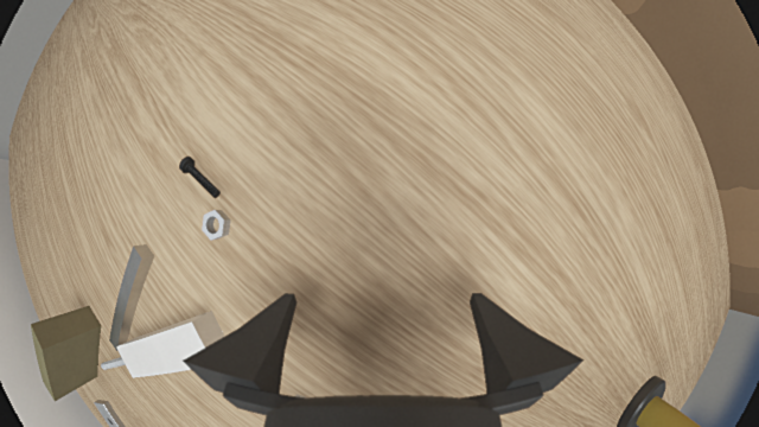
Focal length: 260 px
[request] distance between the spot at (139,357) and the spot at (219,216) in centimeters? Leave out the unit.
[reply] 14.6
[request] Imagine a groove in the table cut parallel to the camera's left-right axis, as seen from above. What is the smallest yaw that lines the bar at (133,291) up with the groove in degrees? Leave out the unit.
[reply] 51
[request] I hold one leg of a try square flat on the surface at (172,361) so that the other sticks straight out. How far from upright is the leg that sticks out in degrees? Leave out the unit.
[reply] 0
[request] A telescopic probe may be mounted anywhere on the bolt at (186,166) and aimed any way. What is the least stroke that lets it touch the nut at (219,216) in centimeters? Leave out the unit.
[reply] 0.7
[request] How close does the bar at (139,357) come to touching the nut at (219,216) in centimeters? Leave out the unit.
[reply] 5.0
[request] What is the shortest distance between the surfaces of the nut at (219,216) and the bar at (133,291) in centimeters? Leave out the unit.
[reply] 6.3
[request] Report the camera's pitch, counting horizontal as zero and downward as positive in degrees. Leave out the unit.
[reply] 89
